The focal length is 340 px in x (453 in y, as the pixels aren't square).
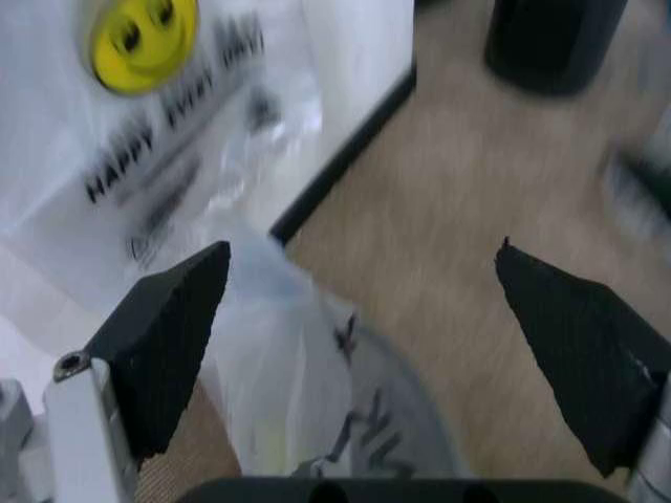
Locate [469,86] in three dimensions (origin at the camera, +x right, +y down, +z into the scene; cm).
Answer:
(32.4, -30.5, 82.3)

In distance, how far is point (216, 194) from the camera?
39.6 cm

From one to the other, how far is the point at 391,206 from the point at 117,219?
1.619 feet

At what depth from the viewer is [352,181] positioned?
726 mm

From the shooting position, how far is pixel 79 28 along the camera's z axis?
25.0cm

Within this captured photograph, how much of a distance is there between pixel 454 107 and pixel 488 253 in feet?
1.020

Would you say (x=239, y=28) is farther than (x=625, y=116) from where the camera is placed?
No

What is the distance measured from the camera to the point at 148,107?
0.990 ft

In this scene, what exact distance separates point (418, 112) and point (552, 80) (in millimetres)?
291

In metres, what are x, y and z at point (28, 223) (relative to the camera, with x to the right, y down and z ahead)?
(-0.227, -0.017, 0.250)

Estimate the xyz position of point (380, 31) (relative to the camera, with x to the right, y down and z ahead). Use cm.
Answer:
(8.1, -29.9, 60.8)

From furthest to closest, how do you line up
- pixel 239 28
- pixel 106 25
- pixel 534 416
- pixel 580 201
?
pixel 580 201
pixel 534 416
pixel 239 28
pixel 106 25

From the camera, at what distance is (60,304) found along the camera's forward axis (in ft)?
0.917

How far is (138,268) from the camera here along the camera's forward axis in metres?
0.339

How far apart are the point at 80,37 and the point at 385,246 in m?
0.499

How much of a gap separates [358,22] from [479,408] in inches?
19.11

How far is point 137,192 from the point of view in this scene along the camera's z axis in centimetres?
31.6

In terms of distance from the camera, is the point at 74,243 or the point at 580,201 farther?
the point at 580,201

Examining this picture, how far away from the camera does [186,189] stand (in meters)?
0.360

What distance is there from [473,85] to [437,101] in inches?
3.73

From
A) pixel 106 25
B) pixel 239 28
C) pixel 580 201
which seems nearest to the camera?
pixel 106 25

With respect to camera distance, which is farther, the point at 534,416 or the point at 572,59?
the point at 572,59

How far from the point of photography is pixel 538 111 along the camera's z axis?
759 mm
